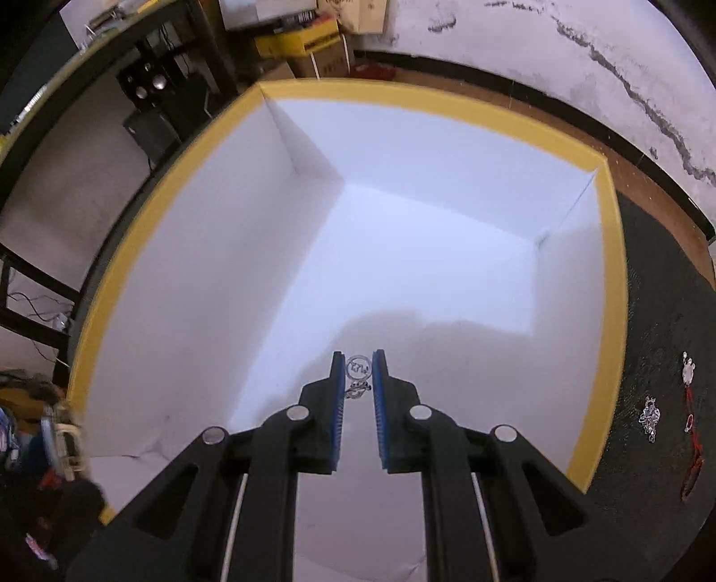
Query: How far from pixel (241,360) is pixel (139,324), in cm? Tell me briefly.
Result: Somewhere around 8.3 cm.
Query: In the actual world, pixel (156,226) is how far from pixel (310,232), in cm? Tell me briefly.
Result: Estimated: 12.2 cm.
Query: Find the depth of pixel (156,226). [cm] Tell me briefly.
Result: Somewhere near 13.0 cm.
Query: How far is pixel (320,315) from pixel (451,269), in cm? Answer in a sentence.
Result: My estimate is 10.1 cm.
